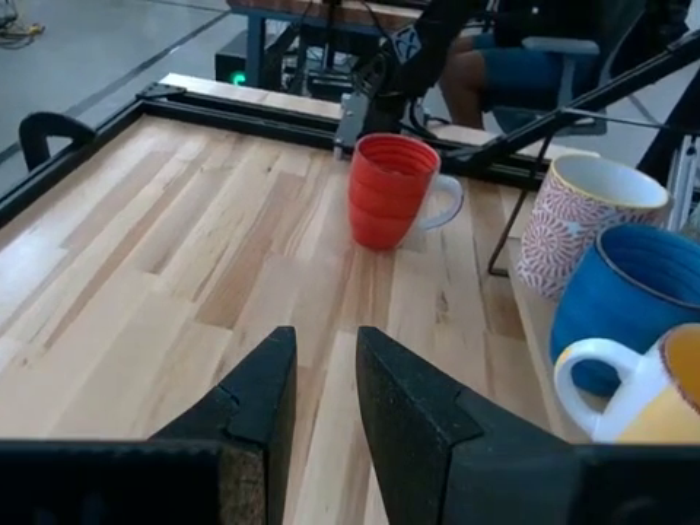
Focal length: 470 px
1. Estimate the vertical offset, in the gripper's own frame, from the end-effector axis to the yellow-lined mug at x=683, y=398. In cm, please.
Move the gripper 7.5 centimeters down.
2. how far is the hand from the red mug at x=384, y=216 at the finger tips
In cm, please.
38.4 centimeters.
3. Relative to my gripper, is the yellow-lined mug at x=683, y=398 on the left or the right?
Easy: right.
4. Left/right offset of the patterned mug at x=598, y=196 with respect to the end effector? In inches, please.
That's 8.7 inches right.
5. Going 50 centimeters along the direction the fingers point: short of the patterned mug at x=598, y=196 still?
Nope
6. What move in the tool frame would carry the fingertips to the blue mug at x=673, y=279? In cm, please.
Go 25.4 centimeters right, 6.3 centimeters down and 20.5 centimeters forward.
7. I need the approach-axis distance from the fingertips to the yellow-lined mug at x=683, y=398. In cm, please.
8.5 centimeters forward.
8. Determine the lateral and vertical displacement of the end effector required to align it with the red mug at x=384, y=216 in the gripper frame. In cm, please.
Aligning the claw with the red mug at x=384, y=216 in the tool frame takes 8.5 centimeters right and 6.0 centimeters down.
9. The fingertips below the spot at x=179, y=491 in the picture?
Nope.
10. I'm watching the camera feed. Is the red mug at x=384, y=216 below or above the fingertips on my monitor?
The red mug at x=384, y=216 appears above the fingertips in the frame.
